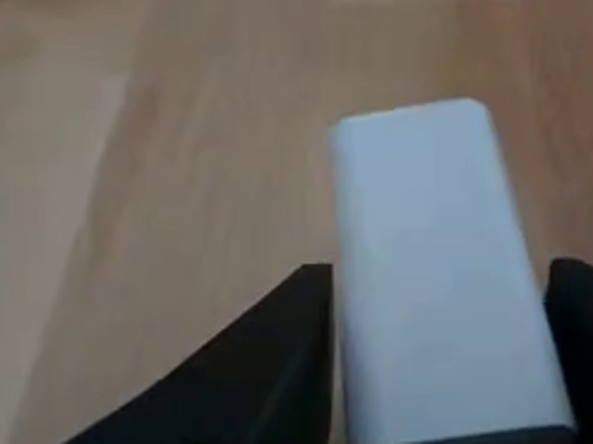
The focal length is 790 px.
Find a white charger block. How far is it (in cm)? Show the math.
Position in the image: (426, 291)
Endpoints: (343, 360), (550, 337)
Size in pixels = sqrt((550 - 343)**2 + (360 - 337)**2) = 208 px
Physical size ~ 2.2 cm
Distance from the camera = focal length * physical size / size in pixels = 790 * 2.2 / 208 = 8.4 cm
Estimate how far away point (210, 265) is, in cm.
13.4
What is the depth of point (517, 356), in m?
0.081
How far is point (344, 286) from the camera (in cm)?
9.1
